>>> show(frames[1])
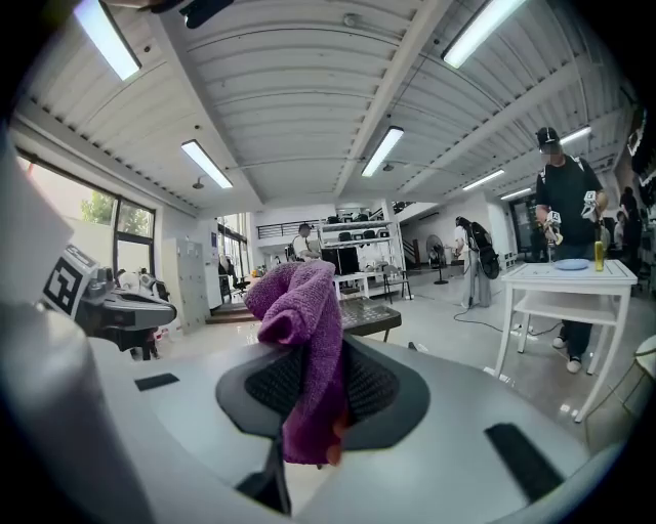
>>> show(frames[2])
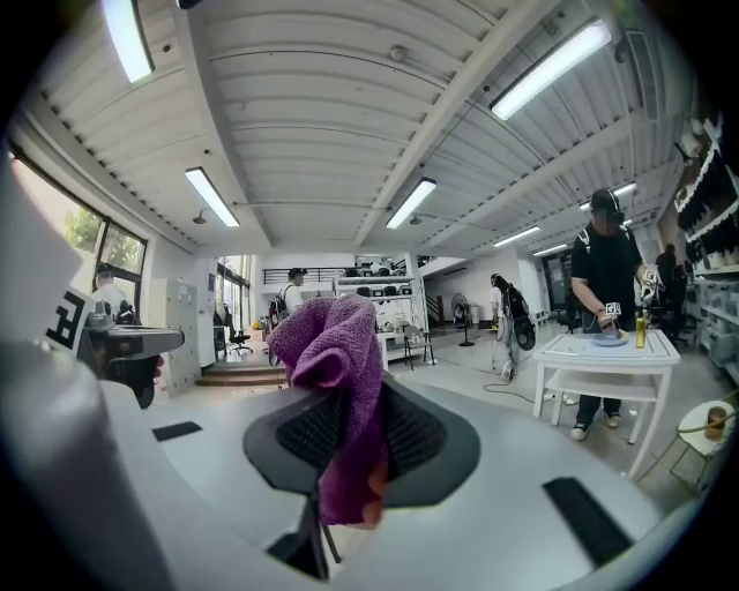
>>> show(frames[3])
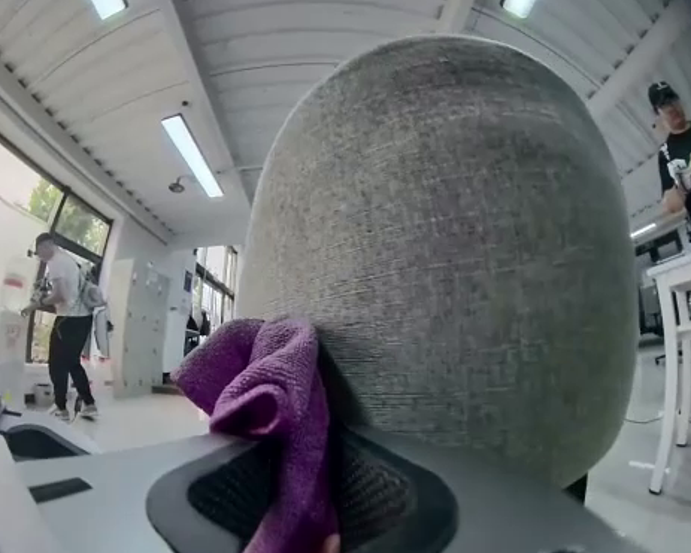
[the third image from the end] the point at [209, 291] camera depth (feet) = 11
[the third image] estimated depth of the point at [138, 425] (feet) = 4
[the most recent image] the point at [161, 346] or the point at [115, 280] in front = point at [115, 280]
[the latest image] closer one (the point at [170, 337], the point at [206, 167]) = point at [206, 167]
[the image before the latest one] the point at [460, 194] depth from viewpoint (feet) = 8
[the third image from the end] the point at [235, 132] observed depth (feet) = 5
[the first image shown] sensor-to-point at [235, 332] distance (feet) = 8
